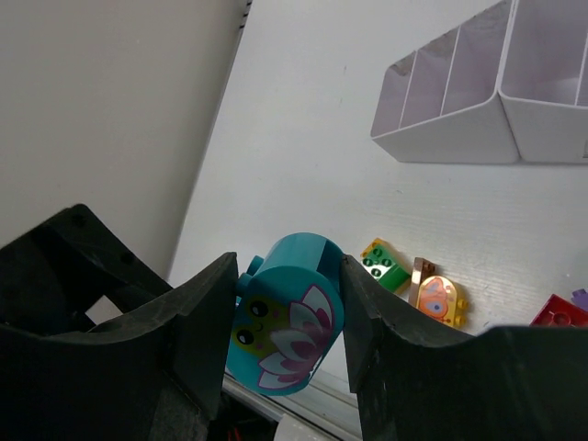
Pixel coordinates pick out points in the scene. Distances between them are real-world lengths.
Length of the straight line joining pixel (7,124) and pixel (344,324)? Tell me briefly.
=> Roughly 25.5 inches.
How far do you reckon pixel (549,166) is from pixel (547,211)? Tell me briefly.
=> Roughly 1.8 inches.
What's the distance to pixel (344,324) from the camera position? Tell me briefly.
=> About 4.9 inches.
